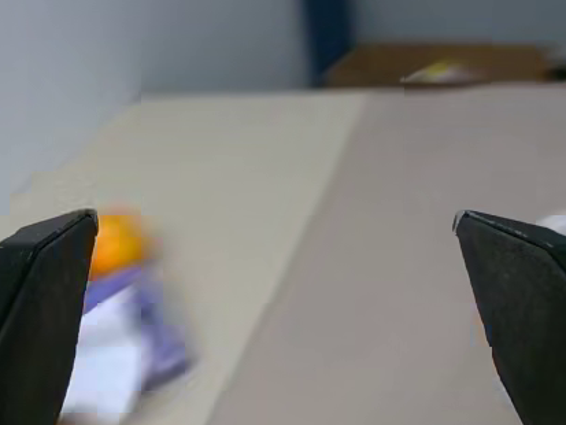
Between the surface at [208, 392] and the surface at [88, 218], the one lying at greater depth is the surface at [208, 392].
The estimated depth of the surface at [124, 325] from the camera is 348 millimeters.
Judging by eye, the surface at [126, 273] is 411 millimeters from the camera.
The vector from the surface at [244, 298] to the surface at [214, 350] has a length of 56 millimeters.
